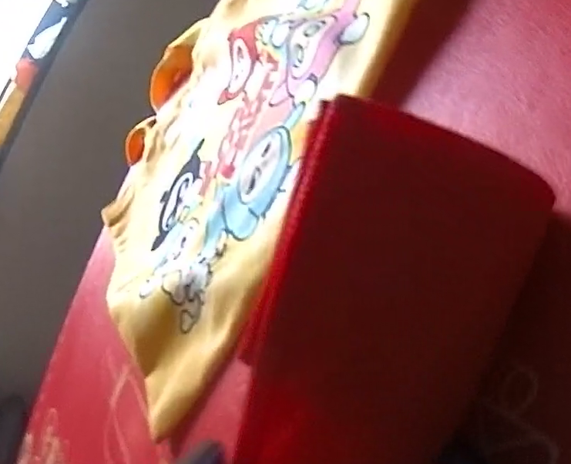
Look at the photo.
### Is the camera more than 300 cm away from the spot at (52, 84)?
No

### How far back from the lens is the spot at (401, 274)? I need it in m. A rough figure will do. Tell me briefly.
The spot at (401, 274) lies at roughly 0.10 m from the camera.

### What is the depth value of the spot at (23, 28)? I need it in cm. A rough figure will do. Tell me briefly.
In camera coordinates, the spot at (23, 28) has a depth of 140 cm.

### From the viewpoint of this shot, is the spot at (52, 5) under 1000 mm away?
No

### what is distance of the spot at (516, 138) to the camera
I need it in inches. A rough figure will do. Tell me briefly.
The depth of the spot at (516, 138) is 7 in.

